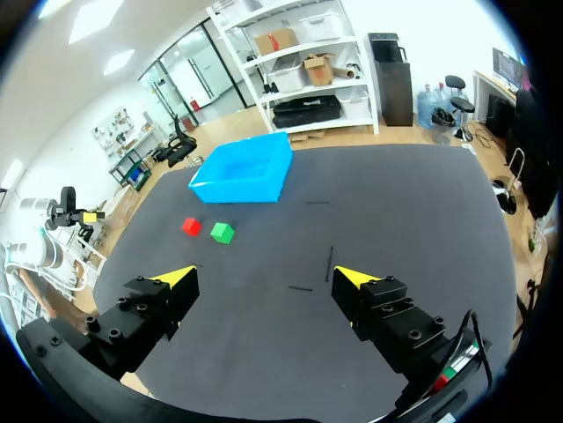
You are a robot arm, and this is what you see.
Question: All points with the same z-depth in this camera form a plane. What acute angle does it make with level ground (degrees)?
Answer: 44

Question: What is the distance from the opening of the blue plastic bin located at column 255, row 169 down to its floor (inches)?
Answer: 2.8

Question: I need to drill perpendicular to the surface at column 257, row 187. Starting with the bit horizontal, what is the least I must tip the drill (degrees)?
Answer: 2

